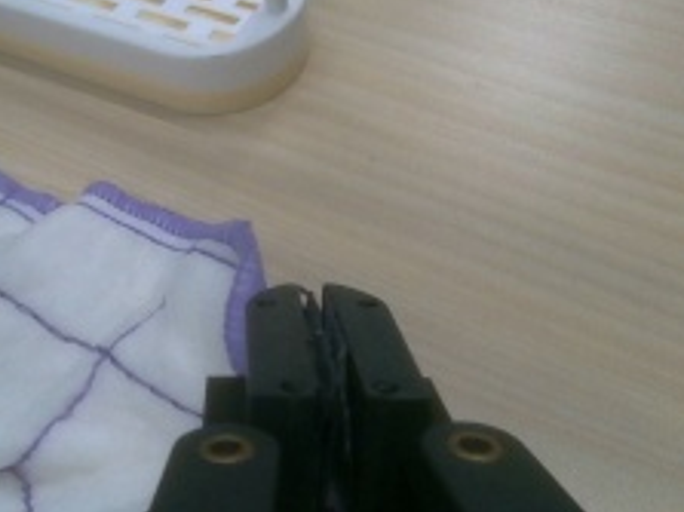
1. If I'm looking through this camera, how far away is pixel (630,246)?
Roughly 20 cm.
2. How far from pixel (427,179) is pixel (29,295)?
Roughly 12 cm.
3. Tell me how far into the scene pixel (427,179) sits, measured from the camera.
Roughly 21 cm.
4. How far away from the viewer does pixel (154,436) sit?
Roughly 15 cm.
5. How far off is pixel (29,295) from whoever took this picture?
Roughly 18 cm.
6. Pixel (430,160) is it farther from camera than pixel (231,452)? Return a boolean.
True
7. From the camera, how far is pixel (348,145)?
Roughly 22 cm.
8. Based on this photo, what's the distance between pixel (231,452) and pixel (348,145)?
Roughly 16 cm.
